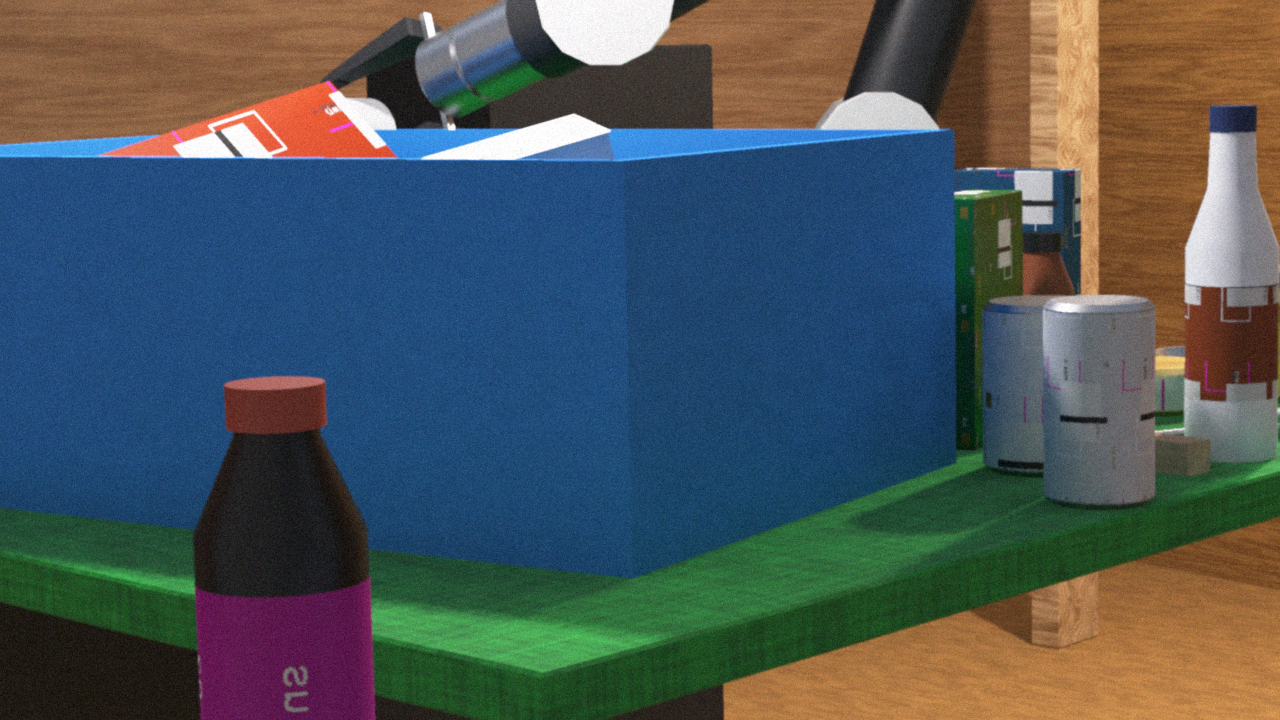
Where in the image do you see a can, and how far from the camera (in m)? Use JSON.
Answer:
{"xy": [1099, 401], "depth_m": 1.471}

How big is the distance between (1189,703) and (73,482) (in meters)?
3.362

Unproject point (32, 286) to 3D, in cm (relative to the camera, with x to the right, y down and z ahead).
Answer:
(-37.2, -4.5, 153.4)

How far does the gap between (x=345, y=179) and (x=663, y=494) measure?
252 millimetres

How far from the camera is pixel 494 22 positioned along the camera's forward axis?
6.440ft

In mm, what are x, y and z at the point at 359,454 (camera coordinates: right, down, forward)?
(-158, 53, 1412)

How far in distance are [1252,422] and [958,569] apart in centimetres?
37.0

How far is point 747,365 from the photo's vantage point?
1416 mm

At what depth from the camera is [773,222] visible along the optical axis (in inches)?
56.43

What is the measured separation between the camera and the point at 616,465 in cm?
132.0

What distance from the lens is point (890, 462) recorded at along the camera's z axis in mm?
1576

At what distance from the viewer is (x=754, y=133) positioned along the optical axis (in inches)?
66.92

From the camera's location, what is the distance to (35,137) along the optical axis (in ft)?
13.953

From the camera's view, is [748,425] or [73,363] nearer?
[748,425]

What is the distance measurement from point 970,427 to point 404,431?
0.472 m

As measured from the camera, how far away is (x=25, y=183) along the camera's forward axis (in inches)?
60.13

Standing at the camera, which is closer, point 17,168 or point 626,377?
point 626,377

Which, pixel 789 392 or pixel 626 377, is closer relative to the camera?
pixel 626 377
